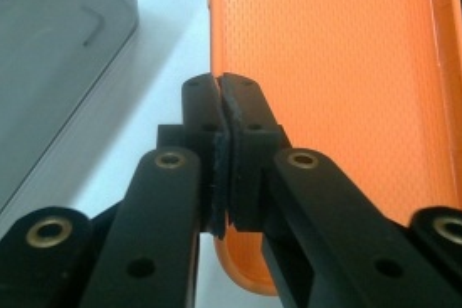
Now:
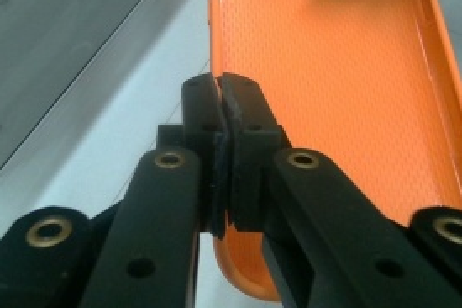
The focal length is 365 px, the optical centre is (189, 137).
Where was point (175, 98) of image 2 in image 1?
hidden
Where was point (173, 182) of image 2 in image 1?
on the gripper
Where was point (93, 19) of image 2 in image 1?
[28, 120]
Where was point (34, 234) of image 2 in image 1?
on the gripper
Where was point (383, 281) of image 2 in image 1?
on the gripper
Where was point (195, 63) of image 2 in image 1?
hidden
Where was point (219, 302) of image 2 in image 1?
out of view
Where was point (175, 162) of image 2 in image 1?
on the gripper
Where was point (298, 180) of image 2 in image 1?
on the gripper
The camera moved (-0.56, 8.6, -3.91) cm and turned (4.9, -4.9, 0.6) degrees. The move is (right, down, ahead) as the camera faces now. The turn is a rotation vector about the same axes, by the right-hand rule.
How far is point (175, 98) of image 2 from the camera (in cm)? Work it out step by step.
In image 1: hidden, so can't triangulate
Estimated depth ≈ 21.7 cm
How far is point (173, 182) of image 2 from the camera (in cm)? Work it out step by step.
In image 1: it moves with the camera, so can't triangulate
Estimated depth ≈ 7.0 cm
